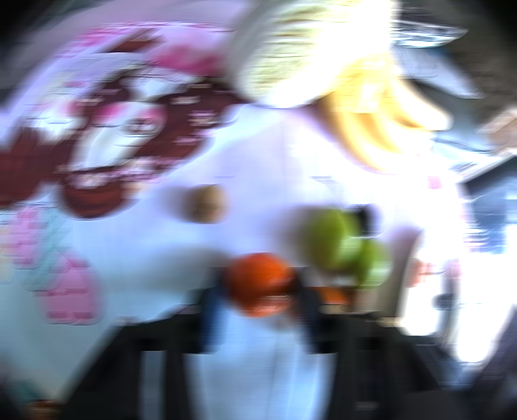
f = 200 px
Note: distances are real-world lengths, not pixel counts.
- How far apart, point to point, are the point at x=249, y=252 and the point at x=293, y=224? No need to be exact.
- 43mm.
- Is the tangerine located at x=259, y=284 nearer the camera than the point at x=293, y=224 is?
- Yes.
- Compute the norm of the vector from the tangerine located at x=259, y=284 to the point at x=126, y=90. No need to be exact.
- 220mm.
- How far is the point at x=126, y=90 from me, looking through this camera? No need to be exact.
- 138mm.
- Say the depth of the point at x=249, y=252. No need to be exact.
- 141mm.
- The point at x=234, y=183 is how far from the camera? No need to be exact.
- 150mm.
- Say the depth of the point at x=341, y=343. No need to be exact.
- 57mm.
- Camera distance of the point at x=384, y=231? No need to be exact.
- 187mm.
